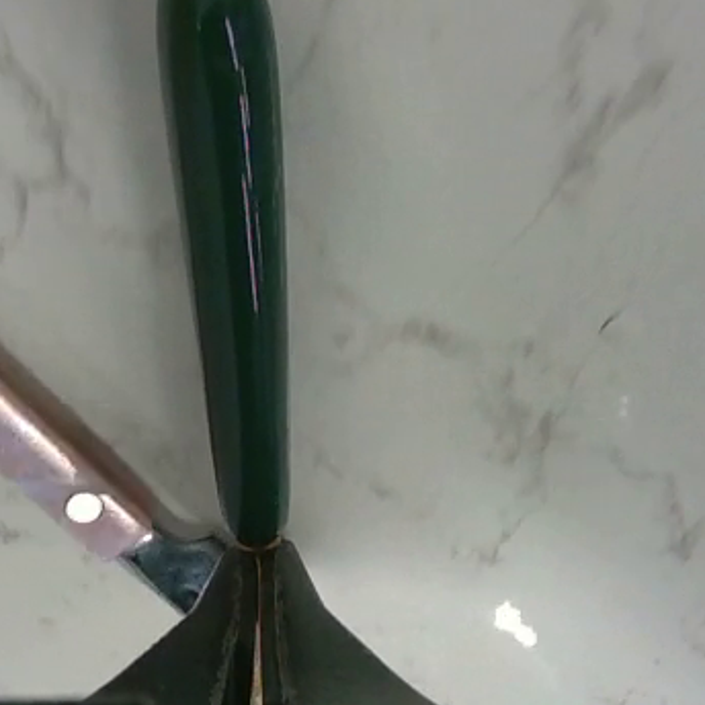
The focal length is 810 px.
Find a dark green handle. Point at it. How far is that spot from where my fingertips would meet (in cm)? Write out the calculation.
Where the fingertips would meet: pixel (260, 556), depth ~ 14.9 cm
Dark green handle: pixel (214, 21), depth ~ 8.4 cm
Ahead = object depth - fingertip depth = 8.4 - 14.9 = -6.5 cm
Right of the fingertips ~ -0.4 cm
Down from the fingertips ~ -6.4 cm
Total distance = sqrt(ahead**2 + right**2 + down**2) = sqrt((-6.5)**2 + (-0.4)**2 + (-6.4)**2) = 9.1 cm
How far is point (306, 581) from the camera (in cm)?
11.9
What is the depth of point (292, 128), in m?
0.096
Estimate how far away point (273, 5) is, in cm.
8.7
